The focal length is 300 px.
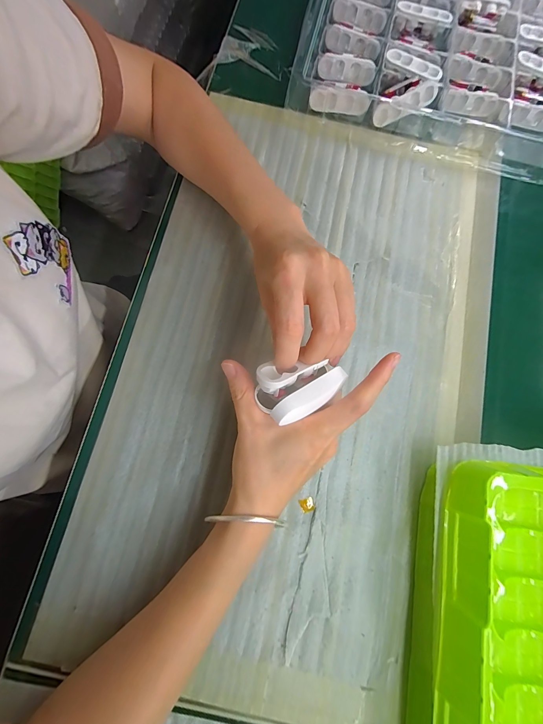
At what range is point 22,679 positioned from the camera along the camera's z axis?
0.22m

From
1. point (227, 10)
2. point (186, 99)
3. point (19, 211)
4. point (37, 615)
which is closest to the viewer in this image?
point (19, 211)

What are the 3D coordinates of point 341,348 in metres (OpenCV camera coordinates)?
(0.048, -0.009, 0.207)

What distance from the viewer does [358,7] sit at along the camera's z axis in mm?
348

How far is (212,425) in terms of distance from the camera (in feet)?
0.86

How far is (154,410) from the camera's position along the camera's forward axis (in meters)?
0.26

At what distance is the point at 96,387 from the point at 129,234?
955mm

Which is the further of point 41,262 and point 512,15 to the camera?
point 512,15

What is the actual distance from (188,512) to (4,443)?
138 mm

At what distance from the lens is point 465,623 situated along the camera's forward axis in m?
0.19

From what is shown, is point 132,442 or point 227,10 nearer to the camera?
point 132,442

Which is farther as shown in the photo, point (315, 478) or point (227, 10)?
point (227, 10)

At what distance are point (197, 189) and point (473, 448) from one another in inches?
13.36

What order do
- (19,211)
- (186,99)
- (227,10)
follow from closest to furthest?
(19,211) < (186,99) < (227,10)

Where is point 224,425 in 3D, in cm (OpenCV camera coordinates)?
(-4.1, 5.6, 26.3)

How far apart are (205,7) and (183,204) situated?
4.582 ft

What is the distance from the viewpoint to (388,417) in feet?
0.89

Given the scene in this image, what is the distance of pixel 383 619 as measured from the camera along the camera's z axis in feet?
0.77

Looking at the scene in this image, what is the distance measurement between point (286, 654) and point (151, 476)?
0.17 m

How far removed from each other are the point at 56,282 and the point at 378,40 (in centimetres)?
41.9

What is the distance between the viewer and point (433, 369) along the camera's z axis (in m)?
0.28

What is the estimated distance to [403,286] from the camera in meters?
0.30

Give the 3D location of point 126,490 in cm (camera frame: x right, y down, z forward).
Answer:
(-11.8, 10.5, 24.6)
